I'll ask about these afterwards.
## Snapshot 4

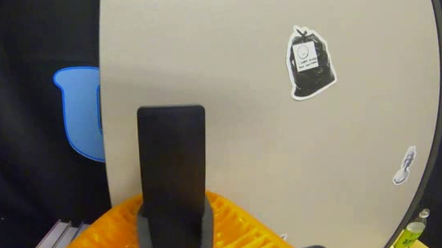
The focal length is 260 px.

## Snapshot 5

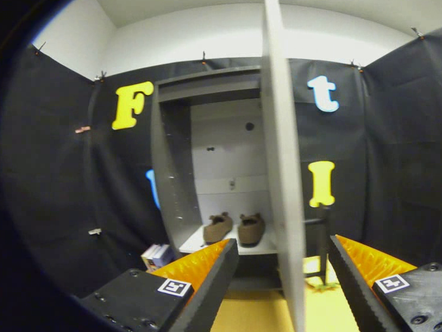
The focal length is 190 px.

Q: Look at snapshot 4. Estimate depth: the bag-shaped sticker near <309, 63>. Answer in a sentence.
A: The bag-shaped sticker near <309, 63> is at a depth of 19.4 centimetres.
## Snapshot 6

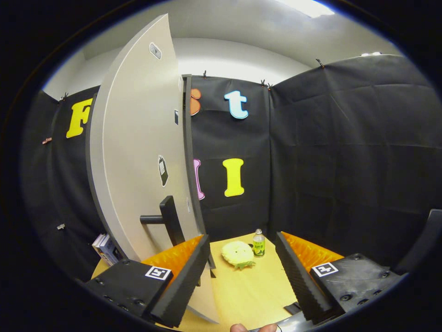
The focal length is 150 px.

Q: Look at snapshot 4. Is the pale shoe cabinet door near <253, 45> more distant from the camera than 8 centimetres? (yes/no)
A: Yes.
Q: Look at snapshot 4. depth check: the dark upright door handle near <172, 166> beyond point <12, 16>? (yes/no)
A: No.
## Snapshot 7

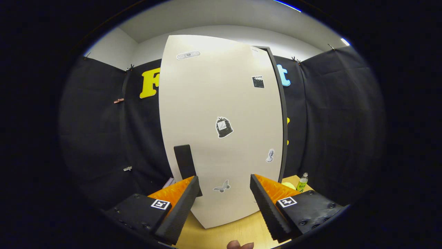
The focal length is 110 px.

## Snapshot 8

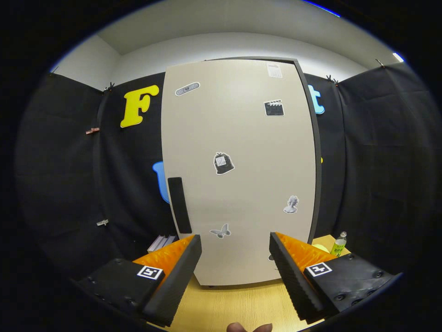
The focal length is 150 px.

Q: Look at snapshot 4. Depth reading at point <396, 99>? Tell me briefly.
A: The camera is separated from point <396, 99> by 22.8 centimetres.
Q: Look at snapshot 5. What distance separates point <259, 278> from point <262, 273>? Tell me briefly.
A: distance from point <259, 278> to point <262, 273> is roughly 4.2 centimetres
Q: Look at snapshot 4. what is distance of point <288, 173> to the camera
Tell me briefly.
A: The range from the camera to point <288, 173> is 20.9 centimetres.
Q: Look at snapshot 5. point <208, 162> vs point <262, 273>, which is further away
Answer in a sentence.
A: Between point <208, 162> and point <262, 273>, the more distant from the lens is point <208, 162>.
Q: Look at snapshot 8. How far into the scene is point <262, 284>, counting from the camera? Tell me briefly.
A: Point <262, 284> has a depth from the camera of 36.7 centimetres.
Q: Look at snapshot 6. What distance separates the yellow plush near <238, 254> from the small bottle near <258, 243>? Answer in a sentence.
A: distance from the yellow plush near <238, 254> to the small bottle near <258, 243> is roughly 11.4 centimetres
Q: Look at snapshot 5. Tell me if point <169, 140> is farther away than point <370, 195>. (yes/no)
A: No.
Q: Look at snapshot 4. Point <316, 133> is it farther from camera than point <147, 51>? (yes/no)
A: Yes.
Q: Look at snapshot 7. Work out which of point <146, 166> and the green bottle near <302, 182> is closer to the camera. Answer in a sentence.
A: Of point <146, 166> and the green bottle near <302, 182>, nearest the camera position is the green bottle near <302, 182>.
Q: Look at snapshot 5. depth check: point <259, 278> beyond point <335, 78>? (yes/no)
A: No.
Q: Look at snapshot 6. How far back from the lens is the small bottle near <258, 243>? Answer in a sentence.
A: The estimated depth of the small bottle near <258, 243> from the camera is 57.7 centimetres.
